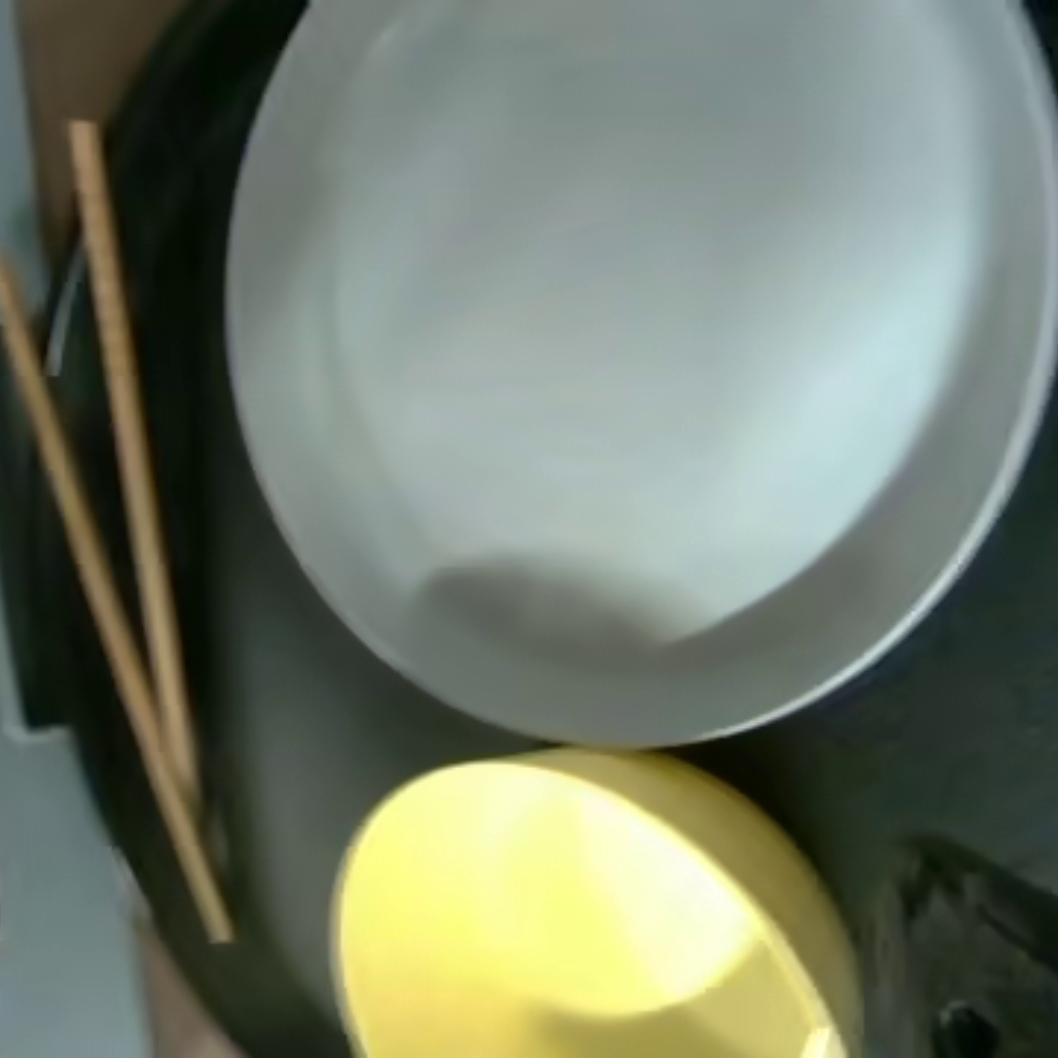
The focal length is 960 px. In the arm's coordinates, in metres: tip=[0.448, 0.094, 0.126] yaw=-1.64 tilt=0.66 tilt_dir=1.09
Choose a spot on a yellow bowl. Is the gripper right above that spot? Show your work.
Yellow bowl: pixel (589, 915)
Where the gripper would land: (785, 616)
Error right in the picture ≈ -0.043 m
Error up in the picture ≈ -0.086 m
Picture right, in the arm's axes = (cos(yaw), sin(yaw)) = (cos(-1.64), sin(-1.64)) = (-0.069, -0.998)
Picture up, in the arm's axes = (-sin(yaw), cos(yaw)) = (0.998, -0.069)
Move = error right × picture right + error up × picture up = -0.043 × (-0.069, -0.998) + (-0.086) × (0.998, -0.069) = (-0.083, 0.049) m
Target = tip + move = (0.448, 0.094) + (-0.083, 0.049) = (0.365, 0.143) m
Length of the move = √((-0.083)² + 0.049²) = 0.096 m
Lined up (within 0.02 m)? 0.096 ≥ 0.02, so no
